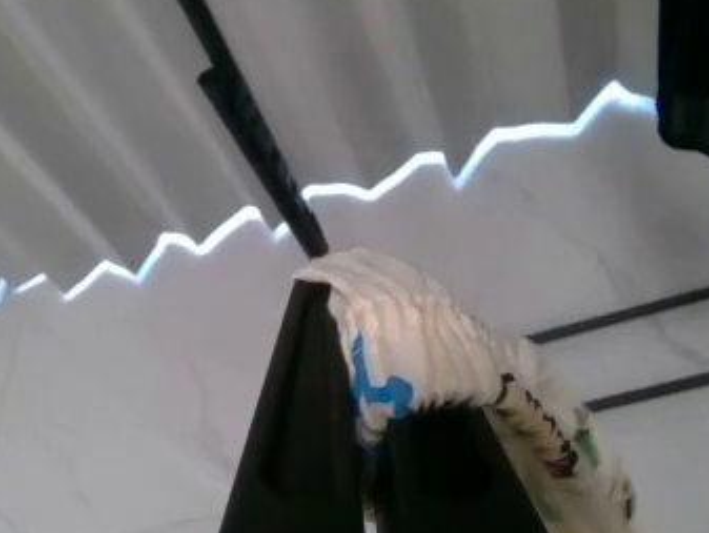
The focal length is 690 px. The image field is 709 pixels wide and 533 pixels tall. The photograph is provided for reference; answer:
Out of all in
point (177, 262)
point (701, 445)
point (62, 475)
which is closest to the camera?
point (701, 445)

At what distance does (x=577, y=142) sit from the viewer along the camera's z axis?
54.55 inches

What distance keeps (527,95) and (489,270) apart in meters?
0.390

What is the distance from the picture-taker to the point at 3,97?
1242mm

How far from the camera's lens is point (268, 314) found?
137.0 cm

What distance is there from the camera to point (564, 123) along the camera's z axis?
142.3cm

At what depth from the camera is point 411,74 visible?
4.486 feet

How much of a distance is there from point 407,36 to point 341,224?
0.387 meters

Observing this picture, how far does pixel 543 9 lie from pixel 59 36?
86.7cm

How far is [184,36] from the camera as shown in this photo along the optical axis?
123.0cm

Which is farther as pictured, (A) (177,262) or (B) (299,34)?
(A) (177,262)

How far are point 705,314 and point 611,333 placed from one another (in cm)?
14.1

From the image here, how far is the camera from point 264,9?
1227mm

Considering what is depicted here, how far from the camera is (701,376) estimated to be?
1064 millimetres

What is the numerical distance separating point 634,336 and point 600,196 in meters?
0.291

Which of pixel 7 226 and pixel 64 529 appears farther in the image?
pixel 7 226

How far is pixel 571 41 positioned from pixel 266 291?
29.85 inches

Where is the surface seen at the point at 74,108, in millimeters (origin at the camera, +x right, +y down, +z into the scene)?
(-543, -305, 1290)

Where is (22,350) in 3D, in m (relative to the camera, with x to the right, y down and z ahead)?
(-0.761, 0.193, 1.486)

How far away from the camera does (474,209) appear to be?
1369 millimetres

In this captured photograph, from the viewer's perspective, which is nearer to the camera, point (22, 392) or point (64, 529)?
point (64, 529)

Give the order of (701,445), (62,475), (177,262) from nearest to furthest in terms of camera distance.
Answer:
(701,445) < (62,475) < (177,262)

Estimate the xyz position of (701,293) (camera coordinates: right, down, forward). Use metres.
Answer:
(0.545, 0.046, 1.137)
